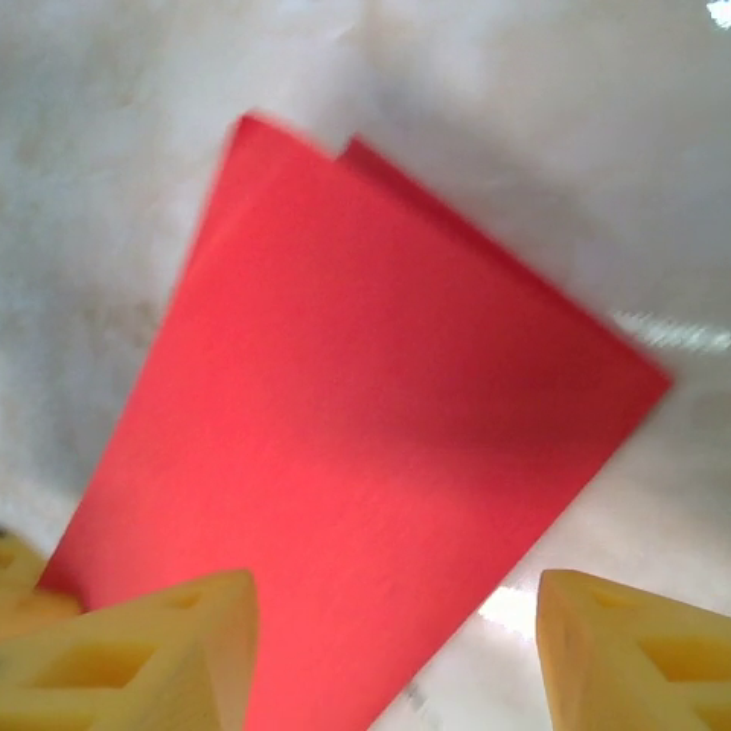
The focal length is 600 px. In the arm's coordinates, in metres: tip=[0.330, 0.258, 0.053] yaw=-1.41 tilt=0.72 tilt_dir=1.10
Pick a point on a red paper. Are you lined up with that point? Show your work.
Red paper: pixel (369, 410)
Spot straight below the gripper: (507, 531)
Offset right in the picture: about -0.031 m
Offset up in the picture: about 0.024 m
Picture right, in the arm's axes = (cos(yaw), sin(yaw)) = (cos(-1.41), sin(-1.41)) = (0.160, -0.987)
Picture up, in the arm's axes = (-sin(yaw), cos(yaw)) = (0.987, 0.160)
Move = offset right * picture right + offset up * picture up = -0.031 * (0.160, -0.987) + 0.024 * (0.987, 0.160) = (0.019, 0.034) m
New position = tip + move = (0.330, 0.258) + (0.019, 0.034) = (0.349, 0.292) m
Length of the move = sqrt(0.019^2 + 0.034^2) = 0.039 m
Lined up (within 0.02 m)? 0.039 >= 0.02, so no
